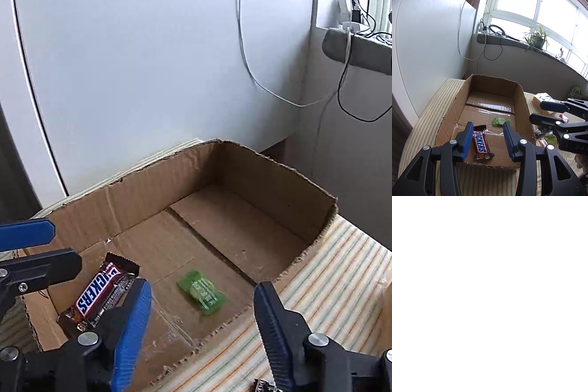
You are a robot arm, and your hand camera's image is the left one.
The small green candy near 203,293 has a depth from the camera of 225 mm.
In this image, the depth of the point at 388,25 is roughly 826 mm.
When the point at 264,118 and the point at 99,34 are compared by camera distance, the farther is the point at 264,118.
